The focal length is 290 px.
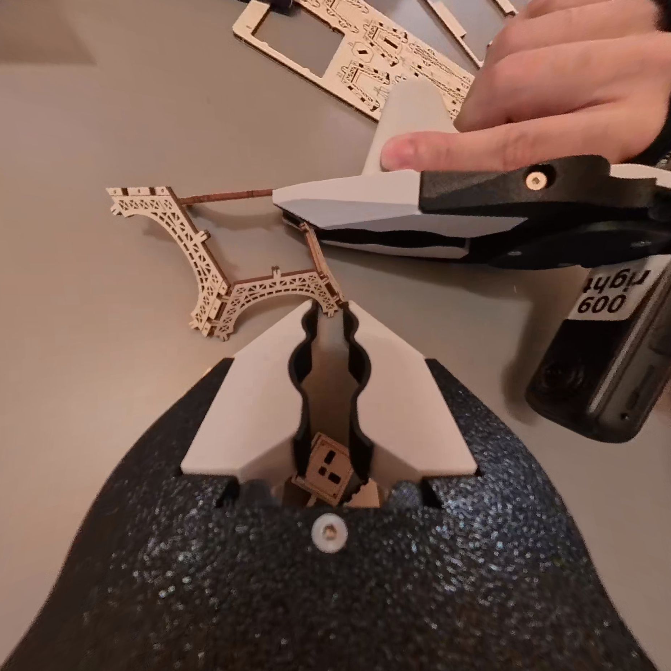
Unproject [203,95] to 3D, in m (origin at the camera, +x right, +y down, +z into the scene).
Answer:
(-0.073, -0.133, 0.159)

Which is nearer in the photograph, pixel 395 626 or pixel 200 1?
pixel 395 626

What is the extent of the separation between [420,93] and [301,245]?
0.083 m

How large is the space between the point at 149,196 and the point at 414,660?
0.468ft

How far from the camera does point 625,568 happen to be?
17.9 cm

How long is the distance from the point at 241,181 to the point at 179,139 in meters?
0.037

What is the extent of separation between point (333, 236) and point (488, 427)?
0.370 feet

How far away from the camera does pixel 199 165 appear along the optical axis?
15.1 centimetres

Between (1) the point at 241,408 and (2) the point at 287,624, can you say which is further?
(1) the point at 241,408

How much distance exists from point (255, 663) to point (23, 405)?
5.27 inches

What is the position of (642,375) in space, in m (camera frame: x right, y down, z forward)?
(0.122, 0.016, 0.117)

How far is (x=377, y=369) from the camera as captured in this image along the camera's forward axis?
0.092 meters

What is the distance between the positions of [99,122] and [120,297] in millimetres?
90

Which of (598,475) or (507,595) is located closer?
(507,595)

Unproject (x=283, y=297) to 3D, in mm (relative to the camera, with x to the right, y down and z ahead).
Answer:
(-27, -20, 150)

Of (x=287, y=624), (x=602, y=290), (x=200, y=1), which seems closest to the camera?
(x=287, y=624)

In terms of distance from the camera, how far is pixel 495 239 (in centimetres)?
14.5

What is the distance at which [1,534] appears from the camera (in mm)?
102

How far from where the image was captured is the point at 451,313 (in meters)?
0.180

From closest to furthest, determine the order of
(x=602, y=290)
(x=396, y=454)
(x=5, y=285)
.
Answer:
(x=396, y=454)
(x=5, y=285)
(x=602, y=290)

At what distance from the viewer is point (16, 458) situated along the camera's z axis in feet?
0.353

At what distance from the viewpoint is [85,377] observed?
4.67 inches

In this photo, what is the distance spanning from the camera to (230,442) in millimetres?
69
